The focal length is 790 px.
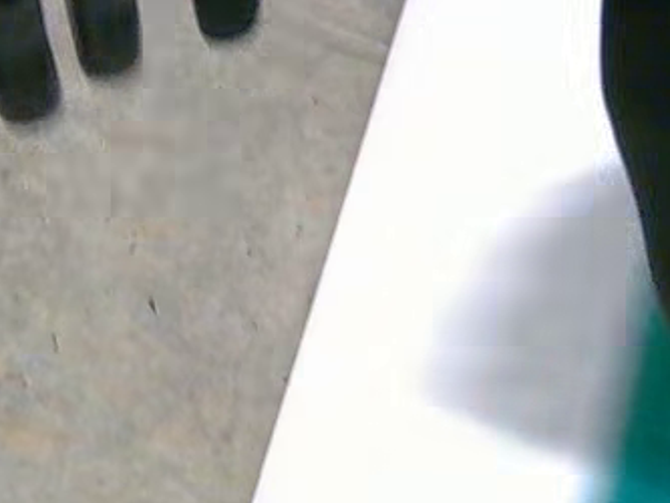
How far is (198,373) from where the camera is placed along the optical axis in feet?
1.651

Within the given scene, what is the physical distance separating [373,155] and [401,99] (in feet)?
0.128

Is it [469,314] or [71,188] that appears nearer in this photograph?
[469,314]

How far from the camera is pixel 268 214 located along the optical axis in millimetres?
522

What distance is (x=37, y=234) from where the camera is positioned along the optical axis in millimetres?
480

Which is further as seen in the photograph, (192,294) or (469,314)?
(192,294)

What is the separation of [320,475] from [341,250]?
0.161m

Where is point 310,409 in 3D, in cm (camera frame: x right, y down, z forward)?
(-1.4, 9.0, 44.5)

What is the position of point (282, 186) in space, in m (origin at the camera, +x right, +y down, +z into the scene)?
(-0.035, -0.042, 0.526)

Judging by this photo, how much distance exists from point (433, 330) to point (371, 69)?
0.279 meters

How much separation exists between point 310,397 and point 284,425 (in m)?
0.046

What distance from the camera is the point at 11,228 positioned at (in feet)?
1.560

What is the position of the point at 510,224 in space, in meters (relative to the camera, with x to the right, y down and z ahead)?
(0.060, -0.009, 0.283)

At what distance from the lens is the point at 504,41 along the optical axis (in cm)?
34.4

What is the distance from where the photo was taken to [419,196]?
385 millimetres

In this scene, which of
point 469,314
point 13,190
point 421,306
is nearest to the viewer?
point 469,314

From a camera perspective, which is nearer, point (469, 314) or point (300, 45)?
point (469, 314)

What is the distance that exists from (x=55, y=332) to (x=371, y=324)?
0.213m

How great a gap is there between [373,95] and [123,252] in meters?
0.197

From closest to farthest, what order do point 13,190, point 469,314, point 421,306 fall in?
point 469,314
point 421,306
point 13,190

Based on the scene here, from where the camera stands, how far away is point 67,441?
478 millimetres

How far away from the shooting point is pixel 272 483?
470 mm

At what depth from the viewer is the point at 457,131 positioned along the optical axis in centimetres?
36.2
